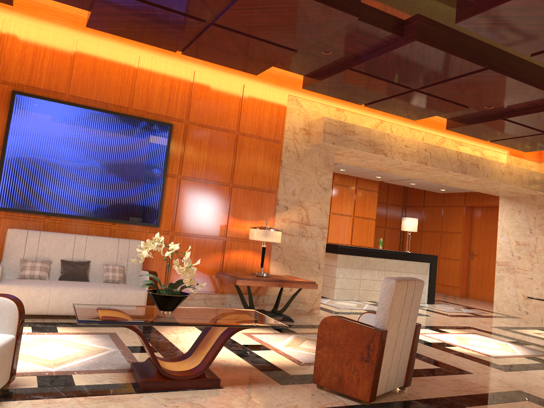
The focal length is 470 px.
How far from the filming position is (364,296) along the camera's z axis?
1020cm

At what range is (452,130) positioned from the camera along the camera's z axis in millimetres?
7978

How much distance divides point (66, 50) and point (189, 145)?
2.01m

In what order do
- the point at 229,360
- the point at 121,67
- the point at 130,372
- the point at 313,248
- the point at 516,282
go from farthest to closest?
1. the point at 516,282
2. the point at 313,248
3. the point at 121,67
4. the point at 229,360
5. the point at 130,372

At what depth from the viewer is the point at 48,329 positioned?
15.7ft

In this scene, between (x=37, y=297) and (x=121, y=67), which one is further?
(x=121, y=67)

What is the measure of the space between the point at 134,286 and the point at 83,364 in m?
2.01

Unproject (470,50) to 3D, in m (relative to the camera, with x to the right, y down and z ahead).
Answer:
(2.17, -1.47, 5.12)

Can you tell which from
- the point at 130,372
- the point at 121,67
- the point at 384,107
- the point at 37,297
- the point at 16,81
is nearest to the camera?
the point at 130,372

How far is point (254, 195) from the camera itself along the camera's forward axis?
722cm

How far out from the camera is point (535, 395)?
4299 millimetres

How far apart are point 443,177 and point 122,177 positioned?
250 inches

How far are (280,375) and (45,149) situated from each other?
3.97 meters

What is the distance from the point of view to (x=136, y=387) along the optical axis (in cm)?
337

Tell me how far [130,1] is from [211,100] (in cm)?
248

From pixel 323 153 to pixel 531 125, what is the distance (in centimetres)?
321

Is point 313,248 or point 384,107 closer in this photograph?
point 384,107

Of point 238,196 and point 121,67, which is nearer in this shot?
point 121,67

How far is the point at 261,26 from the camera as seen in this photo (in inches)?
189

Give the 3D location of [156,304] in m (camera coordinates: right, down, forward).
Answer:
(-0.89, 0.92, 3.65)

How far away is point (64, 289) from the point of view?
524 cm

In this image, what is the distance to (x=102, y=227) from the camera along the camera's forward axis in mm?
6176

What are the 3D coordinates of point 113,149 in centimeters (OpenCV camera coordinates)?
(-209, -47, 621)
